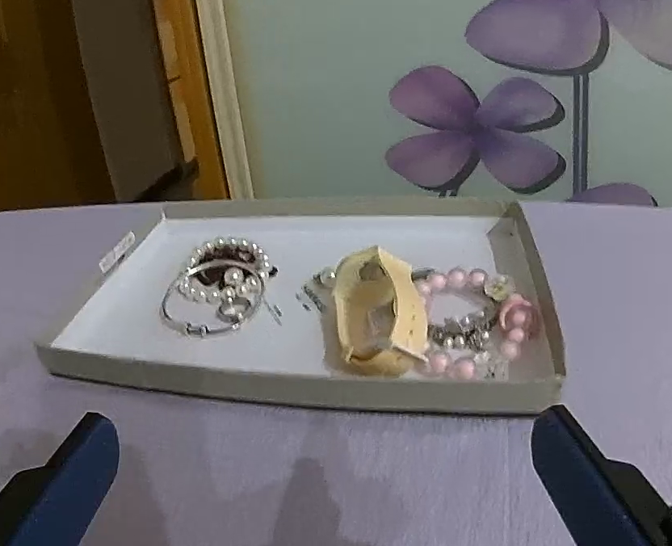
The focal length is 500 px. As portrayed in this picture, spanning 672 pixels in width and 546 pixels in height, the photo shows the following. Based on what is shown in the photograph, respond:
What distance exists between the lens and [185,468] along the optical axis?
216 mm

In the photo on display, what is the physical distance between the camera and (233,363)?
10.83 inches

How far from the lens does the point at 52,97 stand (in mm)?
1498

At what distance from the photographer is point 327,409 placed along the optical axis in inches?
9.48

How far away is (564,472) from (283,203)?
32.9 cm

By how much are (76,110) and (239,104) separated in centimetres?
127.4

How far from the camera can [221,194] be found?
82.5 centimetres

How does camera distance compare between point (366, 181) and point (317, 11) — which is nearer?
point (317, 11)

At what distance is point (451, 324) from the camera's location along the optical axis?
0.280 meters

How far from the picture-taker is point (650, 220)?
1.211 feet

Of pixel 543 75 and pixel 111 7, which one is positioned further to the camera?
pixel 111 7

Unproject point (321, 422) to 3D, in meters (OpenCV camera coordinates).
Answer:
(-0.007, 0.072, 0.234)

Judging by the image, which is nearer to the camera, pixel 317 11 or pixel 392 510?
pixel 392 510

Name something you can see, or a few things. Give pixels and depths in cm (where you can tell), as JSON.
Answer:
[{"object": "silver bangle", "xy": [199, 317]}, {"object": "pink bead bracelet", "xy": [481, 321]}, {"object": "shallow grey tray", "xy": [134, 365], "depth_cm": 24.5}, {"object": "beige watch strap", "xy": [376, 312]}, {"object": "pearl bracelet", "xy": [227, 272]}]

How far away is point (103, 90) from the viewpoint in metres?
1.901

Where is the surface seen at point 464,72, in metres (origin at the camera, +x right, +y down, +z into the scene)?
(0.187, -0.291, 0.667)

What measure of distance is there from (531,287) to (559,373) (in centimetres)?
8.6

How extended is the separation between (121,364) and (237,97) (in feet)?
1.978
